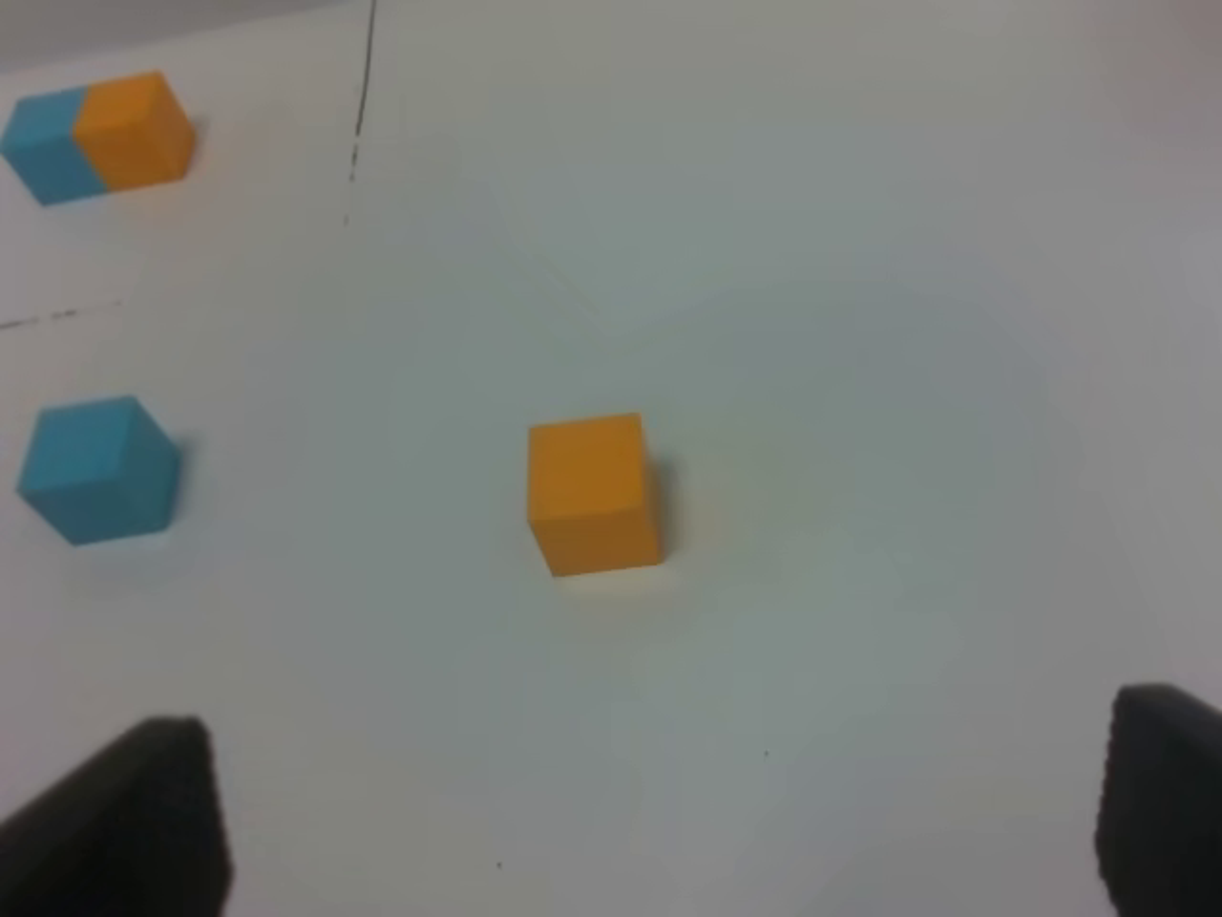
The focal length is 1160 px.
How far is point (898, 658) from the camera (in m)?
0.327
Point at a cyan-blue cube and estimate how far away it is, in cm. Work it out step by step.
Position in the image: (100, 476)
Edges: (20, 483), (179, 458)
Size in pixels = sqrt((179 - 20)**2 + (483 - 458)**2) = 161 px
Real size ~ 5.1 cm
Distance = focal length * real size / size in pixels = 1160 * 5.1 / 161 = 36.7 cm
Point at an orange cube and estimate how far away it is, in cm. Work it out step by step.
Position in the image: (592, 495)
Edges: (582, 421), (600, 569)
Size in pixels = sqrt((600 - 582)**2 + (569 - 421)**2) = 149 px
Real size ~ 4.6 cm
Distance = focal length * real size / size in pixels = 1160 * 4.6 / 149 = 35.8 cm
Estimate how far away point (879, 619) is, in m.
0.335
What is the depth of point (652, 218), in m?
0.454
